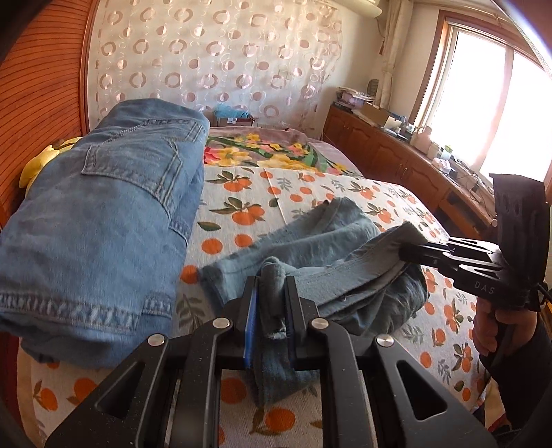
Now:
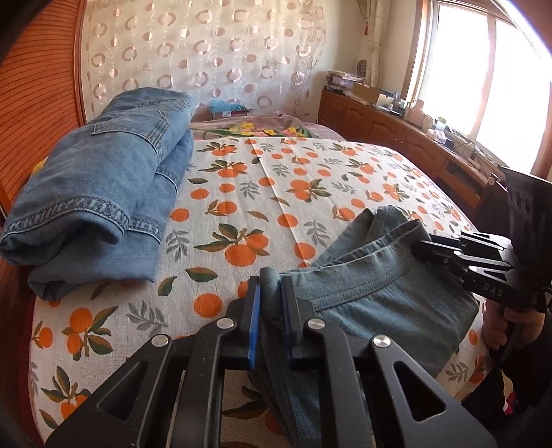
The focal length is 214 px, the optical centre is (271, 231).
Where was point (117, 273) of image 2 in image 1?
hidden
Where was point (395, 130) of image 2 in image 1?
[400, 155]
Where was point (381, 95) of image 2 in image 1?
[390, 118]
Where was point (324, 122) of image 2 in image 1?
[328, 139]
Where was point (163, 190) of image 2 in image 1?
[172, 248]
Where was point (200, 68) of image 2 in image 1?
[210, 69]
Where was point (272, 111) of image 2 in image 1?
[277, 121]
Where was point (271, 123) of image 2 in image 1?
[277, 136]
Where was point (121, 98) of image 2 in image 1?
[124, 108]
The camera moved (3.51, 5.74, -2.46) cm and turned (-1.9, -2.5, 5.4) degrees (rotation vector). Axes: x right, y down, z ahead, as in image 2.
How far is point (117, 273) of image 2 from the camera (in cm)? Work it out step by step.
Same point in image 1: hidden, so can't triangulate
Depth: about 12.2 cm
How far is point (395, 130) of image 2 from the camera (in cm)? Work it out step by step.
Same point in image 1: (400, 155)
Lens distortion: too large to triangulate
Depth: about 130.4 cm
